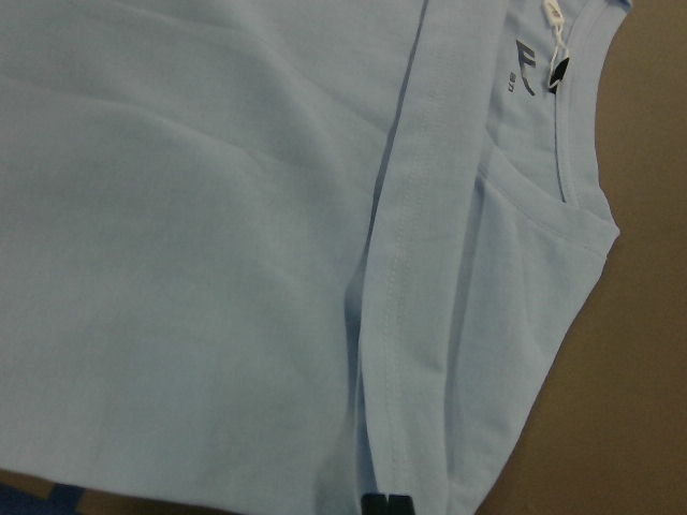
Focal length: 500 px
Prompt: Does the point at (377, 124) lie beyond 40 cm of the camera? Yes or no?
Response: no

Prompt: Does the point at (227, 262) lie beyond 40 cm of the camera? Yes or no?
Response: no

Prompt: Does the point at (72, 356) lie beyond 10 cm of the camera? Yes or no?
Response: yes

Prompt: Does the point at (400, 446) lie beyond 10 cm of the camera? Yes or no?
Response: yes

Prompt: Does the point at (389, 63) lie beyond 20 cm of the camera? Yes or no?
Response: yes

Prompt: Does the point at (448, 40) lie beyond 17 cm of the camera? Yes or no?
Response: yes

